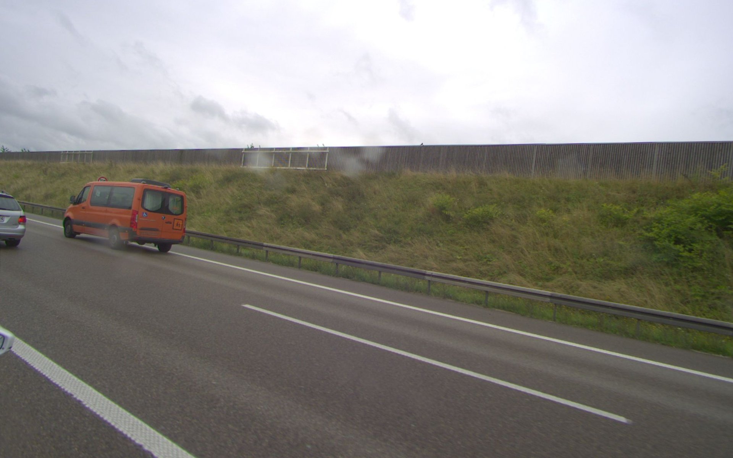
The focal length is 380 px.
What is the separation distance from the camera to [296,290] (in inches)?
377

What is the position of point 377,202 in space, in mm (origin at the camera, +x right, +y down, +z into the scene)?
(575, -2209, 23516)

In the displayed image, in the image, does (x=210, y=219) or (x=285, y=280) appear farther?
(x=210, y=219)

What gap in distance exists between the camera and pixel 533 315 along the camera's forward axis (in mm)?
11047

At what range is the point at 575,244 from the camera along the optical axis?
16.0 meters

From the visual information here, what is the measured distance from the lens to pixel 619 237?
1568cm

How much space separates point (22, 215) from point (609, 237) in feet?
64.7

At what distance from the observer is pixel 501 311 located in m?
11.6

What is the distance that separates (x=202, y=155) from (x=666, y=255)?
4011 cm

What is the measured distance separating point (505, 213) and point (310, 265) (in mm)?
10245

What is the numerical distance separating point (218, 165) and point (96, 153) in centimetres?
2921

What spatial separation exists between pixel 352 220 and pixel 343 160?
32.1ft

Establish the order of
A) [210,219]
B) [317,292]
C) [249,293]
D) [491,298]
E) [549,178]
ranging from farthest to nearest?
1. [210,219]
2. [549,178]
3. [491,298]
4. [317,292]
5. [249,293]

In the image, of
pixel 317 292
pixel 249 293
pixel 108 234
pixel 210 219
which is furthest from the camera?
pixel 210 219

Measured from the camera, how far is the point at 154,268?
10023mm

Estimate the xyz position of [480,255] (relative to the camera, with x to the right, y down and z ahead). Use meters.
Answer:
(5.05, 0.72, 16.88)

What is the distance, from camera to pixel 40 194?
43.3 metres

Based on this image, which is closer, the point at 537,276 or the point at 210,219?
the point at 537,276

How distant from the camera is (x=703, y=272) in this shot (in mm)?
13291

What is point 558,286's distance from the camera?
47.1 feet

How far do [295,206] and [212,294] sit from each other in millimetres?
18168

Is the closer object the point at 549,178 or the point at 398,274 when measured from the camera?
the point at 398,274

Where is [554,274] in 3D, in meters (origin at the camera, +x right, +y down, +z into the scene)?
(7.40, 1.37, 14.99)
